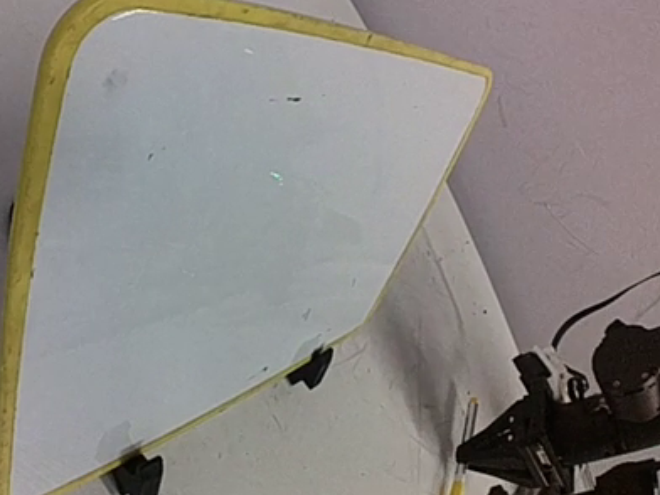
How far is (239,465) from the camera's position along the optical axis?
331mm

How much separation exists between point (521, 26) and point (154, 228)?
714 millimetres

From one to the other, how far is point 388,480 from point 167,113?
14.92 inches

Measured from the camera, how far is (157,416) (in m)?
0.250

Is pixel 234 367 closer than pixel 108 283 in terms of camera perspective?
No

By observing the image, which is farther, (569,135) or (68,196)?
(569,135)

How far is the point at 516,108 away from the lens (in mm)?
753

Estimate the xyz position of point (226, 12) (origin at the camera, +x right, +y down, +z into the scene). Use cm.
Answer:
(-2.6, -6.2, 14.0)

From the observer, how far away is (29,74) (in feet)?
1.038

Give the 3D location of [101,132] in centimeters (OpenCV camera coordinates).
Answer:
(-5.5, -2.8, 13.0)

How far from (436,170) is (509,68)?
0.478m

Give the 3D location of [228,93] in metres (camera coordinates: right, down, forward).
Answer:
(-0.029, -0.045, 0.161)

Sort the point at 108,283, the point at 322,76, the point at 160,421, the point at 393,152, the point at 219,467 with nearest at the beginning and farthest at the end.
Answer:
the point at 108,283 → the point at 322,76 → the point at 160,421 → the point at 393,152 → the point at 219,467

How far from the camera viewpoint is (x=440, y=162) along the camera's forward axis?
1.164ft

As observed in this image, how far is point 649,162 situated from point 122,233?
0.711m

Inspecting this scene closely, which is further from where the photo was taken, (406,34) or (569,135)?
(406,34)

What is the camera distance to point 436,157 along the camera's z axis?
343mm

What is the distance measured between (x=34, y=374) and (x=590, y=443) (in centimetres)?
42.5

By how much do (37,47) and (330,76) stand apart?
0.245m

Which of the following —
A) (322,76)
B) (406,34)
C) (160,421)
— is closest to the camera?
(322,76)

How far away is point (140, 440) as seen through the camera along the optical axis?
0.822 feet

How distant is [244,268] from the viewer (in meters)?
0.233

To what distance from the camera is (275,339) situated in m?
0.306
